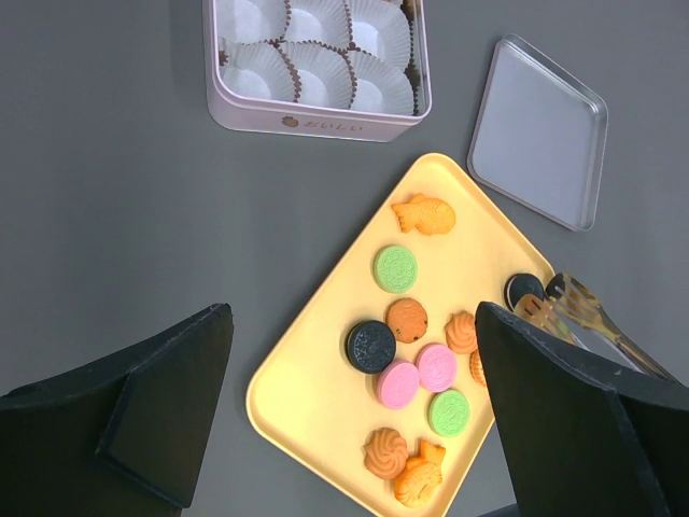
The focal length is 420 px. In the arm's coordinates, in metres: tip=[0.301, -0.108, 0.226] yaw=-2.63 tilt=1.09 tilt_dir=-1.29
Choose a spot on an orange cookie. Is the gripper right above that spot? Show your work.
Orange cookie: pixel (405, 318)
Spot straight below the gripper: (249, 323)
Offset right in the image ≈ 0.140 m
Offset up in the image ≈ 0.006 m
Image right, in the arm's axes = (cos(yaw), sin(yaw)) = (cos(-2.63), sin(-2.63)) = (-0.872, -0.490)
Image up, in the arm's axes = (-sin(yaw), cos(yaw)) = (0.490, -0.872)
Move = offset right · image right + offset up · image up = 0.140 · (-0.872, -0.490) + 0.006 · (0.490, -0.872) = (-0.119, -0.074) m
New position = tip + move = (0.301, -0.108) + (-0.119, -0.074) = (0.182, -0.182) m
Distance to move = √((-0.119)² + (-0.074)²) = 0.140 m
Lined up (within 0.02 m)? 0.140 ≥ 0.02, so no
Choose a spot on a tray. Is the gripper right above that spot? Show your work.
Tray: pixel (536, 150)
Spot straight below the gripper: (249, 323)
Offset right in the image ≈ 0.319 m
Offset up in the image ≈ 0.202 m
Image right, in the arm's axes = (cos(yaw), sin(yaw)) = (cos(-2.63), sin(-2.63)) = (-0.872, -0.490)
Image up, in the arm's axes = (-sin(yaw), cos(yaw)) = (0.490, -0.872)
Move = offset right · image right + offset up · image up = 0.319 · (-0.872, -0.490) + 0.202 · (0.490, -0.872) = (-0.179, -0.332) m
New position = tip + move = (0.301, -0.108) + (-0.179, -0.332) = (0.122, -0.440) m
Distance to move = √((-0.179)² + (-0.332)²) = 0.377 m
Lined up (within 0.02 m)? 0.377 ≥ 0.02, so no
